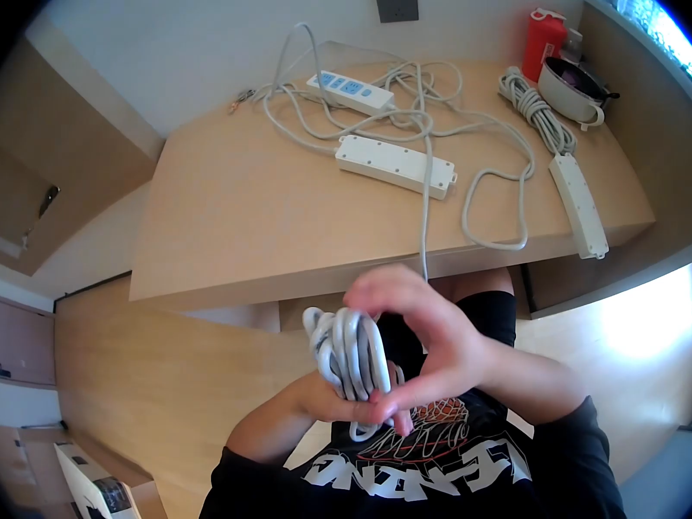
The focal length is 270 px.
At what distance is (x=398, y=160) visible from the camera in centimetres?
36.0

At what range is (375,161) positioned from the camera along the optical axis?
365 millimetres

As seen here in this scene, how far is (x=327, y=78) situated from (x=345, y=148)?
0.188m

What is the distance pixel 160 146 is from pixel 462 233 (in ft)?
2.446

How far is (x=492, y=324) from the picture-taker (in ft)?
1.710

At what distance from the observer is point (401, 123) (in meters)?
0.416

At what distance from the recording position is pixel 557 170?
31.8cm

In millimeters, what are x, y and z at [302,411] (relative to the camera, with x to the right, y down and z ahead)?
(-47, 160, 248)

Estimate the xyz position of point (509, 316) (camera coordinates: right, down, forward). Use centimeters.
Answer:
(37.6, 12.6, 51.9)

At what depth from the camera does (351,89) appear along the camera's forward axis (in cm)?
41.2

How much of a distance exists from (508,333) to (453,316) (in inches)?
18.21

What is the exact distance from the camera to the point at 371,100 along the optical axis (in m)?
0.400

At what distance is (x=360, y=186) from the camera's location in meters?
0.398

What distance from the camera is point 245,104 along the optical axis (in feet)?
1.703

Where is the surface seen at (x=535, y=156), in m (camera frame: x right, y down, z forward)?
(0.321, -0.184, 0.347)
